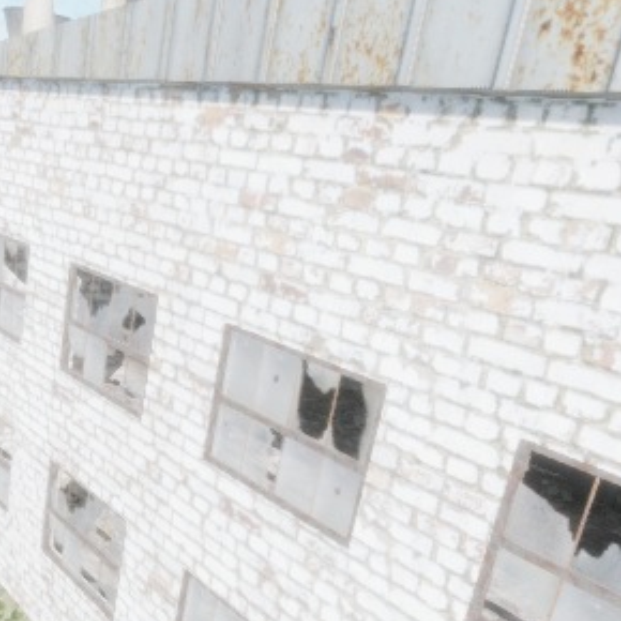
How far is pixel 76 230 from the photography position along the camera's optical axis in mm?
12425

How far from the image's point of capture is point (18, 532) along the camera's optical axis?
557 inches

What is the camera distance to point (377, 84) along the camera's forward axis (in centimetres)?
770

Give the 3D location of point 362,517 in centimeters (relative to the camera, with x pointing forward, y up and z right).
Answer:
(803, -249, 61)

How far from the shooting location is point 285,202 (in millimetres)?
8961

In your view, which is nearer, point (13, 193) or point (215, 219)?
point (215, 219)

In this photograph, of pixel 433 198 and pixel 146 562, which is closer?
pixel 433 198

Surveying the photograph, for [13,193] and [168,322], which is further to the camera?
[13,193]

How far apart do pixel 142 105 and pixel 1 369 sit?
23.3 feet

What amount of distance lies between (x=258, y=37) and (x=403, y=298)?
383 centimetres

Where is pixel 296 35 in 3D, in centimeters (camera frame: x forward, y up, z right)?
(849, 317, -21)

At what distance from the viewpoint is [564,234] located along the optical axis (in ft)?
21.8

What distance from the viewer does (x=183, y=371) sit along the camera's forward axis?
1032 cm

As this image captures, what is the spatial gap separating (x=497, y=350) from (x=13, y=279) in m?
14.1

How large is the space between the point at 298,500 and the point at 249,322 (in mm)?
4066

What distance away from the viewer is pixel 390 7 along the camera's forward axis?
7.62 meters

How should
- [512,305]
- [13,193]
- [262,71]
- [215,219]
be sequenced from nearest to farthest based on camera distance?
[512,305]
[262,71]
[215,219]
[13,193]

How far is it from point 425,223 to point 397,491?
2972 mm

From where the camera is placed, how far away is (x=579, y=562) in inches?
462

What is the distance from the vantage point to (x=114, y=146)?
456 inches

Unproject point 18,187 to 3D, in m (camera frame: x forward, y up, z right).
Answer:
(13.96, 2.48, -6.04)

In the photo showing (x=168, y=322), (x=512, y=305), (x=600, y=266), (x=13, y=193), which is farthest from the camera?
(x=13, y=193)

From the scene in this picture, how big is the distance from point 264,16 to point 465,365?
495 centimetres
